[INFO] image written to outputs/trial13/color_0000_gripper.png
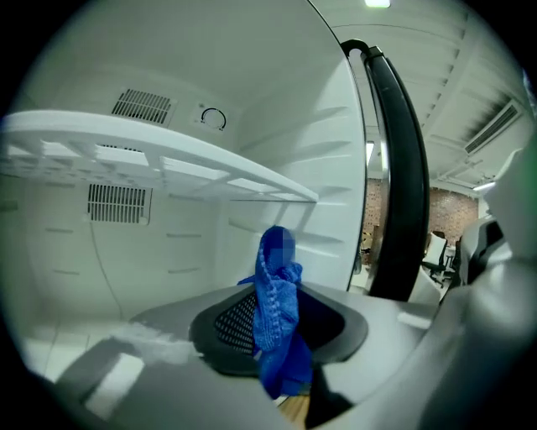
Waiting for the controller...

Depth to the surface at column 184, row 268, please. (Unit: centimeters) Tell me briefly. 18.0 cm, roughly.
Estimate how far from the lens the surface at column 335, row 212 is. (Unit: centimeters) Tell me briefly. Roughly 9.2 cm from the viewpoint.
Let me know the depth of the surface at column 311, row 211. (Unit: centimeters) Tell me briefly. Depth: 10.5 cm.
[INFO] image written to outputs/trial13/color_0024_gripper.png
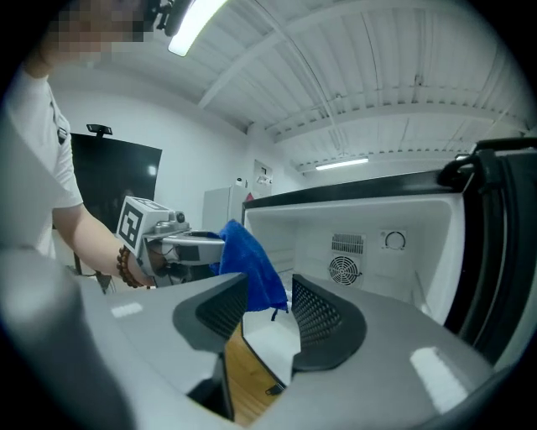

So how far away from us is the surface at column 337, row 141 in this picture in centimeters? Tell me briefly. Depth: 228.5 cm.
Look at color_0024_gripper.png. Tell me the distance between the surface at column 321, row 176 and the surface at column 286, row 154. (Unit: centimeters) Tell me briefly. Around 140.8 cm, point to point.
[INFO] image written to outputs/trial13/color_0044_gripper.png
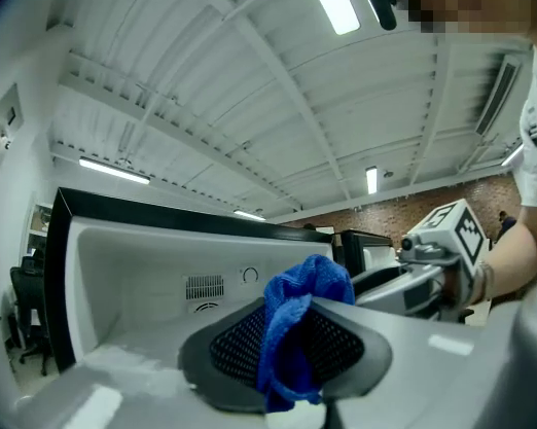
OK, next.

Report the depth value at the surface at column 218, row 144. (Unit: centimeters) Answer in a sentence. It's about 221.5 cm away.
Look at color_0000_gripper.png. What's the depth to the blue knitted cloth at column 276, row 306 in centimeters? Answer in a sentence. Its depth is about 7.7 cm.
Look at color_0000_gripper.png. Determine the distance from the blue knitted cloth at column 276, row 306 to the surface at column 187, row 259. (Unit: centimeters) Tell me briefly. 18.1 cm
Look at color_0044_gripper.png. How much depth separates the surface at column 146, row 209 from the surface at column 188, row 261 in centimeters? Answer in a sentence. The surface at column 188, row 261 is farther by 19.4 cm.
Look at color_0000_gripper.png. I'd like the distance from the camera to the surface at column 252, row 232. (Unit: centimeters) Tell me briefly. Looks like 15.4 cm.
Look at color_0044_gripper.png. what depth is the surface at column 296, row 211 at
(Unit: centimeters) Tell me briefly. Depth: 436.2 cm.
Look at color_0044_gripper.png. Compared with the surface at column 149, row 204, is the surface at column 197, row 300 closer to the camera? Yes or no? no
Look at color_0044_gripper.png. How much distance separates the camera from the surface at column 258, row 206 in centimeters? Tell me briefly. Somewhere near 413.9 cm.
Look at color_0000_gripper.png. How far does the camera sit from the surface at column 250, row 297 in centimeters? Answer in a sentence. It's roughly 8.2 cm from the lens.
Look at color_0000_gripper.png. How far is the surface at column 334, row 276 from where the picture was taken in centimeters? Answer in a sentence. That's 8.8 cm.
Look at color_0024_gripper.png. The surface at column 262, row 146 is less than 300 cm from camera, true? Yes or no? yes
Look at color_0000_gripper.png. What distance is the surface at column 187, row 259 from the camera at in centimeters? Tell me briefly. Roughly 18.4 cm.
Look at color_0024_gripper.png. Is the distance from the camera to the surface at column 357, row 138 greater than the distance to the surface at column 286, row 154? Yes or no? no
